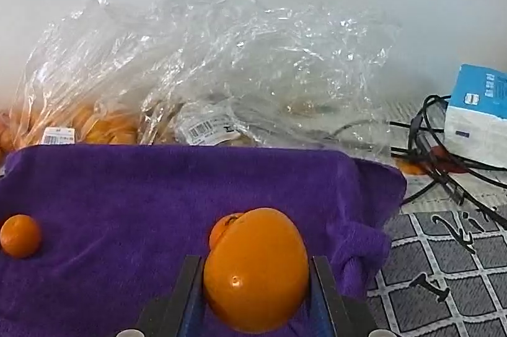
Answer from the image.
In a depth image where larger numbers mean farther from the camera, which would have the larger value, the blue-and-white tissue pack or the orange @ (256, 274)? Answer in JSON.
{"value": "the blue-and-white tissue pack"}

Seen from the camera, does reaching the blue-and-white tissue pack from its right put the hand between the orange @ (256, 274) and the blue-and-white tissue pack? Answer in JSON.
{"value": "no"}

In a list sorted by decreasing x-coordinate, would an object exactly at the image centre come after or before the blue-and-white tissue pack? Answer in JSON.
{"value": "after"}

If the blue-and-white tissue pack were moved to exactly where the orange @ (256, 274) is, would it look bigger in the photo? Answer in JSON.
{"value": "yes"}

